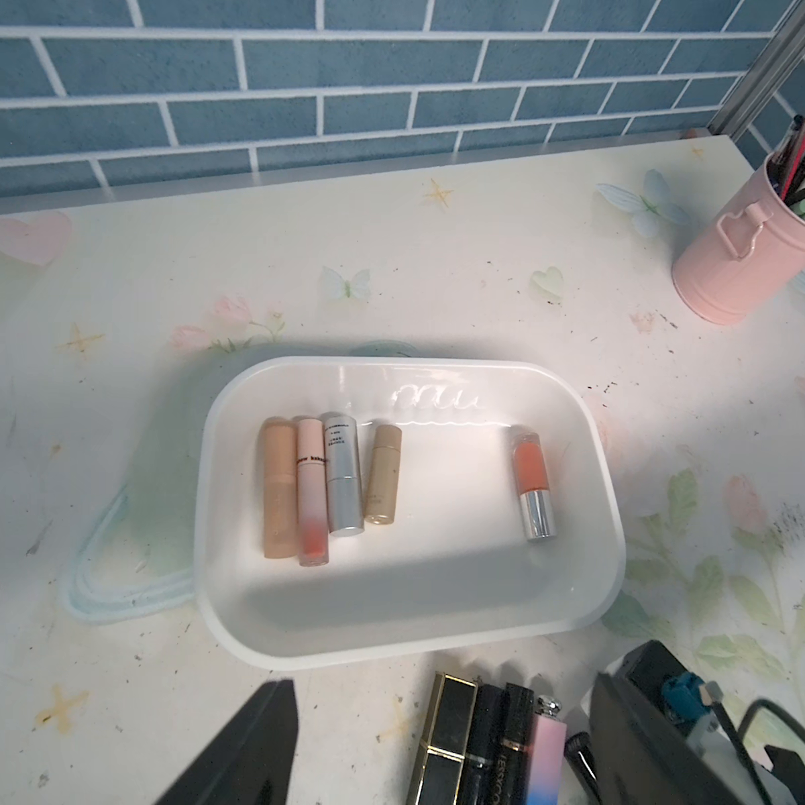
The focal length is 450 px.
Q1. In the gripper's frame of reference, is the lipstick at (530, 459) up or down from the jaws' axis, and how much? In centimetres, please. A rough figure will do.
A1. down by 8 cm

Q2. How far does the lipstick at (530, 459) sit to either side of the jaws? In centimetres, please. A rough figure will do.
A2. right by 7 cm

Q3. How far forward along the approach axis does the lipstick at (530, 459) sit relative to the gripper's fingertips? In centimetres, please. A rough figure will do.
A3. roughly 23 cm

